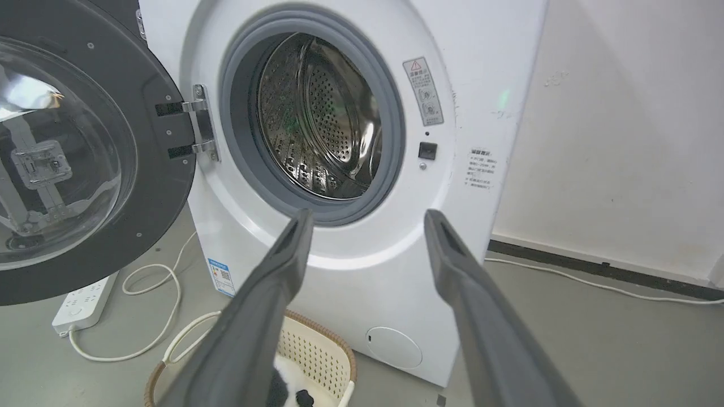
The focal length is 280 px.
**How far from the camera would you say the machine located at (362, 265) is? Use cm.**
47 cm

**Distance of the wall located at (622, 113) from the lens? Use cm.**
66 cm

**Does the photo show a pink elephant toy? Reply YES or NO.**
NO

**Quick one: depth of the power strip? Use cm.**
69 cm

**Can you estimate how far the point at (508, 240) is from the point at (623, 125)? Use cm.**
43 cm

